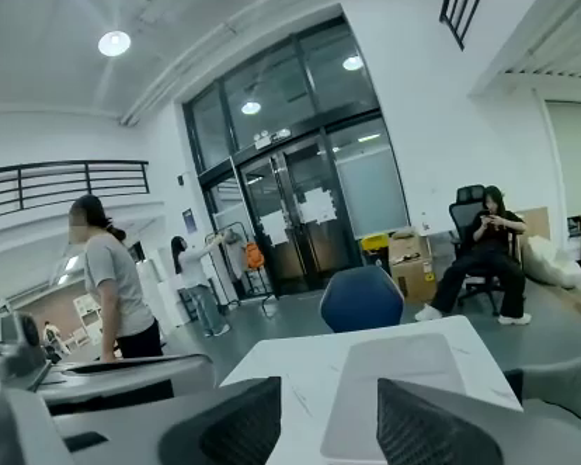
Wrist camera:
In this photo, does the box at (357, 403) lie less than 0.39m from the point the shot was taken from?
Answer: Yes.
camera to the spot at (301, 211) distance pls
Answer: 3.51m.
how far away is the spot at (376, 190) from the camera in this shot
Answer: 2.99m.
What distance is the spot at (428, 131) from the camera at?
Answer: 2.39m.
Length of the straight line joining the spot at (263, 198) and the box at (357, 403)?
Answer: 3.70m.
Do you think the spot at (263, 198) or the spot at (459, 148) is closer to the camera?
Answer: The spot at (459, 148).
